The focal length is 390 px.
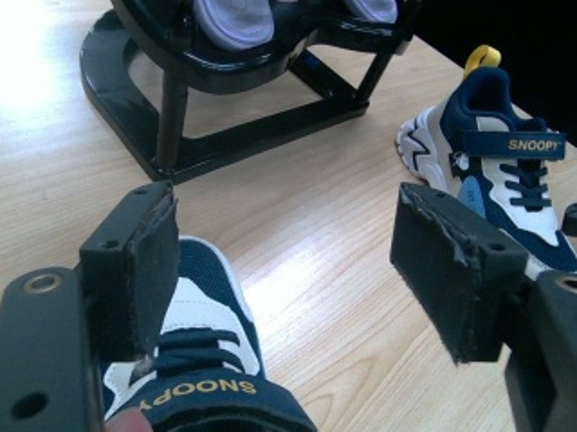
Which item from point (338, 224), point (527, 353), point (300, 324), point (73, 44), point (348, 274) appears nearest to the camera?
point (527, 353)

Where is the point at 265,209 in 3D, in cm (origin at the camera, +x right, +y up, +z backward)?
(-1.8, 0.5, -30.7)

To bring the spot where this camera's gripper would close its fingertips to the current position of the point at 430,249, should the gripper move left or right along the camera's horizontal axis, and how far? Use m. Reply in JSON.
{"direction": "right", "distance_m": 0.035}

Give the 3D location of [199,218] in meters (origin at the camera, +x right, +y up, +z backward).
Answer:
(-0.065, -0.002, -0.281)

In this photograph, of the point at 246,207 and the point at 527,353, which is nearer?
the point at 527,353

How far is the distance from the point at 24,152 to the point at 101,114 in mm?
69

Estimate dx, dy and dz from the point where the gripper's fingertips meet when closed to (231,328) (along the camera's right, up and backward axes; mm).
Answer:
(-23, -56, -68)

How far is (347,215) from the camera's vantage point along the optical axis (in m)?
0.334

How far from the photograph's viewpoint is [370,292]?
29.0 cm

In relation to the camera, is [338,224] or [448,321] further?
[338,224]

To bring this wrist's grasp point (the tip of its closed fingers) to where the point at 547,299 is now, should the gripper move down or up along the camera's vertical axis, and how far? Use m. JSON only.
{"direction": "down", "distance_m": 0.019}

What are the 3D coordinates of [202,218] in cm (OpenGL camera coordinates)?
(-6.3, -0.2, -28.2)

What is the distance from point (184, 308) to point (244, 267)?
0.292ft

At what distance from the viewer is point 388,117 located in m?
0.458

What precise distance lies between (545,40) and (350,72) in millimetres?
501

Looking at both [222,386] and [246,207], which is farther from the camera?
[246,207]

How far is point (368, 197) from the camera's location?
1.173 ft

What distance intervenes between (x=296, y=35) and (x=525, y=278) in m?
0.237

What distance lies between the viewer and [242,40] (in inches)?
9.36

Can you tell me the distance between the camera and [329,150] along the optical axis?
38.2cm

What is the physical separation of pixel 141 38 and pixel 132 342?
7.65 inches

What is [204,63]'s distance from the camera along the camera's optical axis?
22.2 centimetres

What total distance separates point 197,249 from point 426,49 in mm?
577

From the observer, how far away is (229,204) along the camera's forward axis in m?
0.299

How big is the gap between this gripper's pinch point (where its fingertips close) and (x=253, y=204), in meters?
0.201

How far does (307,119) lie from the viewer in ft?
1.263

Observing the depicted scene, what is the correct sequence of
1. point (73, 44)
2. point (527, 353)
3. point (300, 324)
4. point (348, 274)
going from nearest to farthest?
1. point (527, 353)
2. point (300, 324)
3. point (348, 274)
4. point (73, 44)
